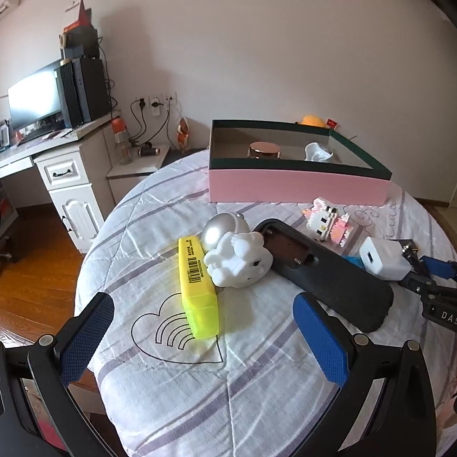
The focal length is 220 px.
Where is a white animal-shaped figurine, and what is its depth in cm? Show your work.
Pixel: (238, 261)
Edge pixels: (208, 273), (263, 246)
Size in pixels = sqrt((263 - 208)^2 + (273 - 246)^2) = 61 px
True size: about 4.6 cm
Depth = focal length * true size / size in pixels = 220 * 4.6 / 61 = 16.6 cm
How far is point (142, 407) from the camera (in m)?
0.102
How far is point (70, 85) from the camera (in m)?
0.739
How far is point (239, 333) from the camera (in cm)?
14.2
